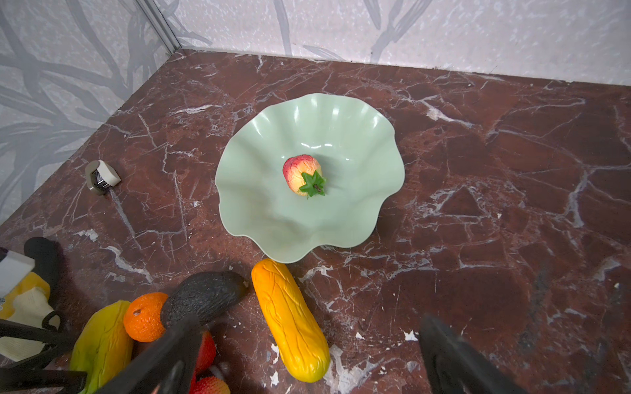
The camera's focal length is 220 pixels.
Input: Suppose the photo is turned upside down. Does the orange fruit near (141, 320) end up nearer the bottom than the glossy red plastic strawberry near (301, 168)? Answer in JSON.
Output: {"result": "no"}
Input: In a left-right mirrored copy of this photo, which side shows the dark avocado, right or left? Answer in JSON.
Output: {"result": "right"}
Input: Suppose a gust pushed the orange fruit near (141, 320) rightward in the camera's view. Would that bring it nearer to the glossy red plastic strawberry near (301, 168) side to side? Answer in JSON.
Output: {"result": "yes"}
